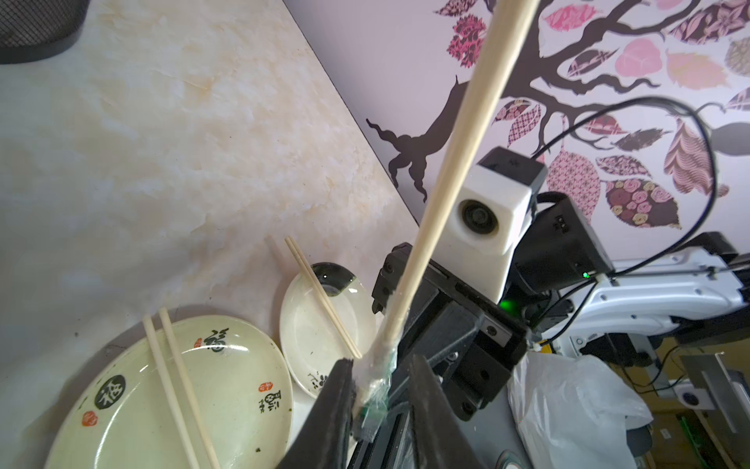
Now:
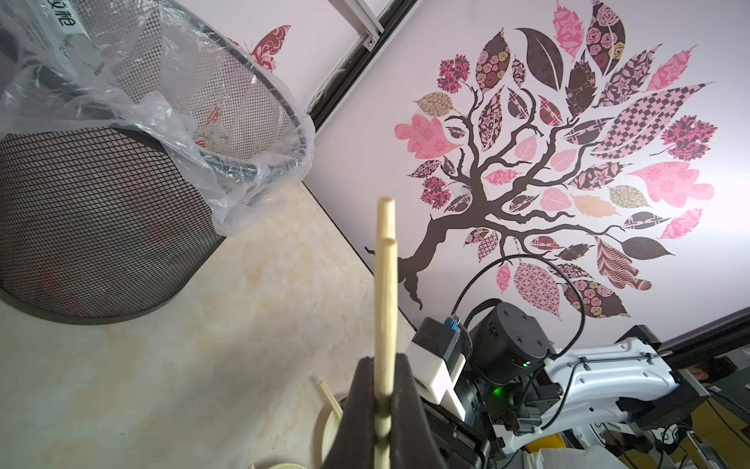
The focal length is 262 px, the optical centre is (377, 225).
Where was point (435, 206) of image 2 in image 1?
[465, 62]
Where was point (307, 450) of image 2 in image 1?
[263, 310]
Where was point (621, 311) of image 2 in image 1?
[672, 221]
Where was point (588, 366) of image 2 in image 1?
moved
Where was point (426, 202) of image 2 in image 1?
[453, 56]
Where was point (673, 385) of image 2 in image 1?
moved
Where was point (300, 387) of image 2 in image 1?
[259, 238]
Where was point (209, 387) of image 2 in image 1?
[104, 202]
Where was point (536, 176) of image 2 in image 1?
[623, 18]
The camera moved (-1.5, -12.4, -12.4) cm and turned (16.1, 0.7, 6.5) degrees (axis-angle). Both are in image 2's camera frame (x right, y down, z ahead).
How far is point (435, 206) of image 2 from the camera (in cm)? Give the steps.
Same point in image 1: (465, 62)
Lens distortion: small, but non-square pixels can throw off triangulation
Depth ≈ 75.6 cm
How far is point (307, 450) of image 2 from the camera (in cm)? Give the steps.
Same point in image 1: (263, 310)
Lens distortion: small, but non-square pixels can throw off triangulation
Depth ≈ 37.0 cm
